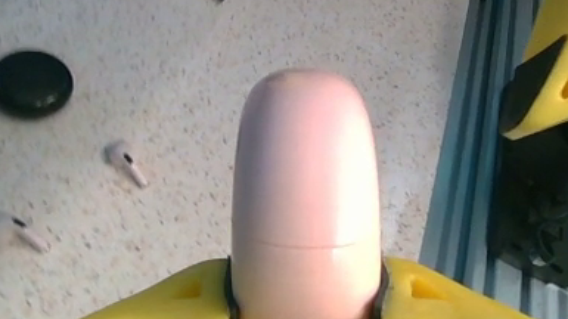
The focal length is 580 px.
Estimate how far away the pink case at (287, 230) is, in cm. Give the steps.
Actual size ≈ 1.9 cm
Edge pixels: (232, 230), (379, 230)
Size in pixels = 379 - 232 = 147 px
Distance from the camera = focal length * actual size / size in pixels = 580 * 1.9 / 147 = 7.5 cm
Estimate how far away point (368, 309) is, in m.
0.07
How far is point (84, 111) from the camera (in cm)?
37.3
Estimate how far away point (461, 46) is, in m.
0.58
